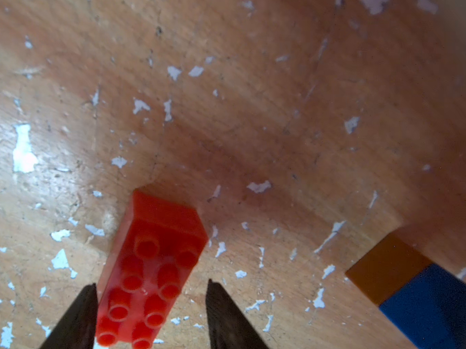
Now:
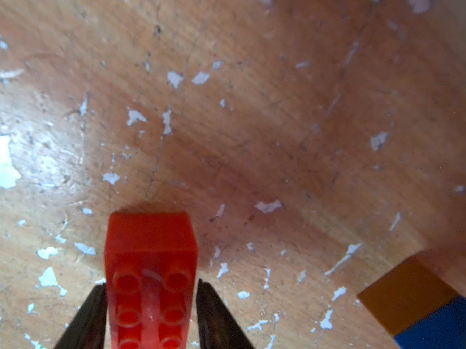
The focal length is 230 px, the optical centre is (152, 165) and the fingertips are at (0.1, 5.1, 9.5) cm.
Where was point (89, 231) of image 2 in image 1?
[98, 213]
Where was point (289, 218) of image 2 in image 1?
[279, 198]
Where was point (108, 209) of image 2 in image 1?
[116, 192]
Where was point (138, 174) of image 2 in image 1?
[142, 158]
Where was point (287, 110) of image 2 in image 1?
[270, 98]
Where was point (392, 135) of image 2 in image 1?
[363, 119]
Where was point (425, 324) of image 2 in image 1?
[405, 291]
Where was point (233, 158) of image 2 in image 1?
[226, 142]
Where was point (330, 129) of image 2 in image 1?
[309, 115]
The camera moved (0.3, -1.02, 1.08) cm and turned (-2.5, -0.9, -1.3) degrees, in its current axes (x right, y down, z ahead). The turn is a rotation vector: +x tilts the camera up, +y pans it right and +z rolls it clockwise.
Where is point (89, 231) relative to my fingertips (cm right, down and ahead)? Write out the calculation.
Same point in image 1: (98, 213)
Lens distortion: small
With the camera's turn undone = (98, 213) rotated by (2.5, 0.9, 1.3) degrees = (101, 201)
Parallax in y = 201 - 231 = -30 px
Pixels from centre = 201 - 165 = 36 px
Depth = (focal length * move down - pixels from centre * move ahead) / parallax = (230 * (-1.02) - 36 * 1.08) / (-30) = (-234.6 - 38.88) / (-30) = -273.48 / (-30) = 9.1 cm
Right of the camera ~ -2.5 cm
Down from the camera ~ 2.4 cm
From the fingertips = (right, down, depth) - fingertips = (-2.5, 2.4, 9.1) - (0.1, 5.1, 9.5) = (-2.6, -2.7, -0.4) cm
Would closing now pinch that exact spot? no
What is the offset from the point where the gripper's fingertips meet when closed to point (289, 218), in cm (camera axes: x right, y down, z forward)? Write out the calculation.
Same point in image 1: (279, 198)
Lens distortion: small
With the camera's turn undone = (279, 198) rotated by (2.5, 0.9, 1.3) degrees = (282, 191)
Parallax in y = 191 - 218 = -27 px
Pixels from centre = 191 - 165 = 26 px
Depth = (focal length * move down - pixels from centre * move ahead) / parallax = (230 * (-1.02) - 26 * 1.08) / (-27) = (-234.6 - 28.08) / (-27) = -262.68 / (-27) = 9.7 cm
Right of the camera = (x - centre x) * depth / focal length = (289 - 152) * 9.7 / 230 = 5.8 cm
Down from the camera = (y - centre y) * depth / focal length = (218 - 165) * 9.7 / 230 = 2.2 cm
From the fingertips = (right, down, depth) - fingertips = (5.8, 2.2, 9.7) - (0.1, 5.1, 9.5) = (5.7, -2.9, 0.2) cm
Would closing now pinch that exact spot? no
